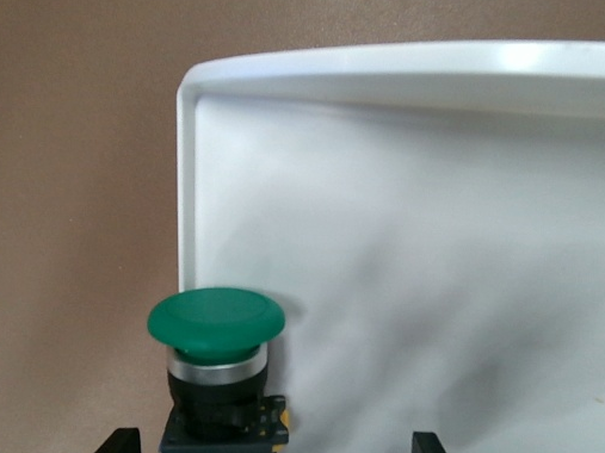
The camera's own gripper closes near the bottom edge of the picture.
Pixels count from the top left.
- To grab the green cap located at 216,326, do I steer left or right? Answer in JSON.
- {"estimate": "left"}
